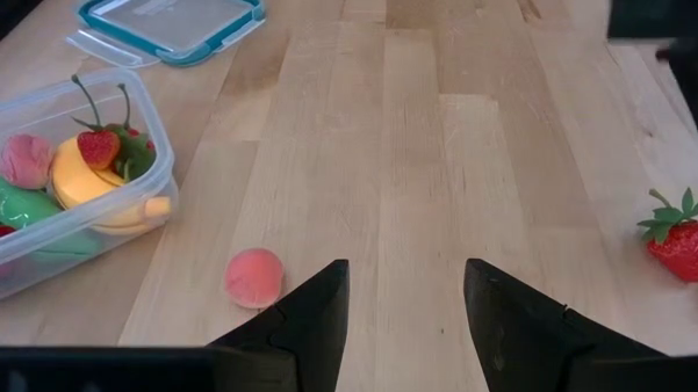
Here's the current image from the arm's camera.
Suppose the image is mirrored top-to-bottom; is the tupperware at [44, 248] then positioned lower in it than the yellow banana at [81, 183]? no
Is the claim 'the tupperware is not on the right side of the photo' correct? yes
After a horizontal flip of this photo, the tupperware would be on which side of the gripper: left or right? right
